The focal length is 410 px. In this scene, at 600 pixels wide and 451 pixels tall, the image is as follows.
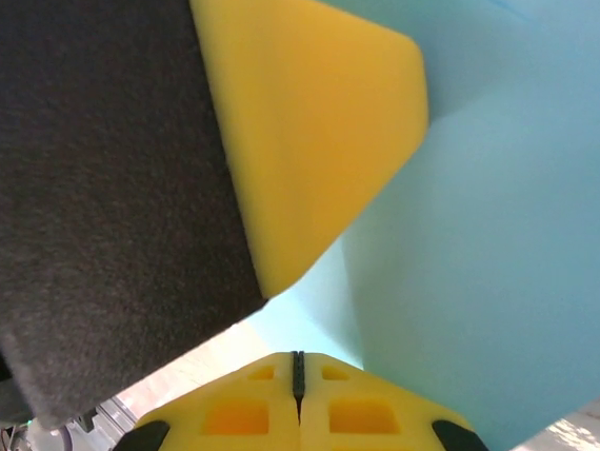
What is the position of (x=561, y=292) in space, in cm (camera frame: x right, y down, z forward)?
(4.2, 1.1, 6.7)

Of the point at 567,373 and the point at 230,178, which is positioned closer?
the point at 230,178

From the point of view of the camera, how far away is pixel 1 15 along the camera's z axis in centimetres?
3.4

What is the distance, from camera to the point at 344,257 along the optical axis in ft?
0.31

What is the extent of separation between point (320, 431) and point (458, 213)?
0.139ft

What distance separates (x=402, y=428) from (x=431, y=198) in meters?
0.04

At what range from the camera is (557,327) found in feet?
0.23

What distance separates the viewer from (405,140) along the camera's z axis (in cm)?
6.1

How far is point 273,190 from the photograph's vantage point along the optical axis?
0.144ft

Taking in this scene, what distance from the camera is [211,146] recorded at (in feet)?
0.14

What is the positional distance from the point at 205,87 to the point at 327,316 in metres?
0.08

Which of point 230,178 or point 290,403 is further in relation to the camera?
point 290,403

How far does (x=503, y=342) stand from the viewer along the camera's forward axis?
0.08 metres

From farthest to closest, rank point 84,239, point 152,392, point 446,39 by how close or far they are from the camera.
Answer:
point 152,392
point 446,39
point 84,239

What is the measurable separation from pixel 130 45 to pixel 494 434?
0.314 ft

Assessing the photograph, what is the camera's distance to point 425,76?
6.7 cm

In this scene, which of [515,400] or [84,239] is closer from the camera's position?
[84,239]

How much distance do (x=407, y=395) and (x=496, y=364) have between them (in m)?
0.02

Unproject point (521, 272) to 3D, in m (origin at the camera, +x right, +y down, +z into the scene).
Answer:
(0.037, 0.008, 0.070)

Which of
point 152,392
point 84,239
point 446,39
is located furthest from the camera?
point 152,392

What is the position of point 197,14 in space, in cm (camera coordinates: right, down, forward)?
(-0.9, -1.9, 3.7)

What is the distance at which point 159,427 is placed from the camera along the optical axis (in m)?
0.06

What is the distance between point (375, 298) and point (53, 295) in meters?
0.07
